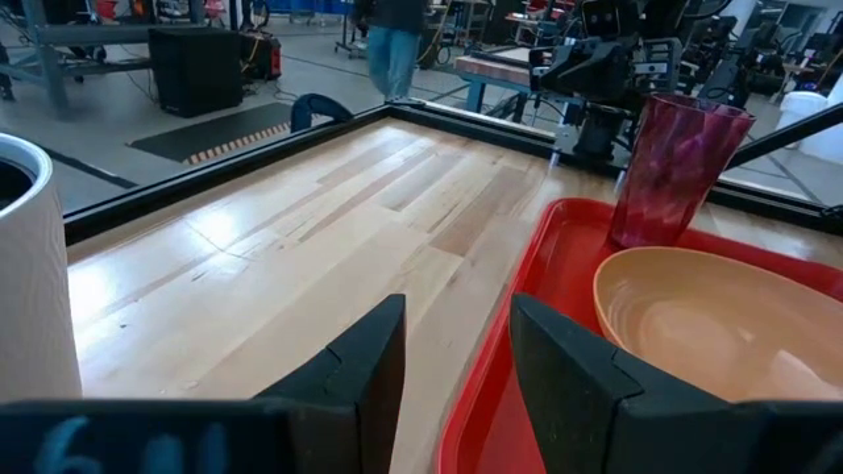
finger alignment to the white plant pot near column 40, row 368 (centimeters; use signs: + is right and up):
(-16, -4)
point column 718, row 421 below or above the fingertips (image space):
below
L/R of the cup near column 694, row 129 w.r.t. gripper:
right
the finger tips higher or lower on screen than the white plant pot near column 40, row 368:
higher
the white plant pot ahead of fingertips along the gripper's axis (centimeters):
4
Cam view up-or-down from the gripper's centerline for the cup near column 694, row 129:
up
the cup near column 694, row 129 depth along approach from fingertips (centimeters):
28
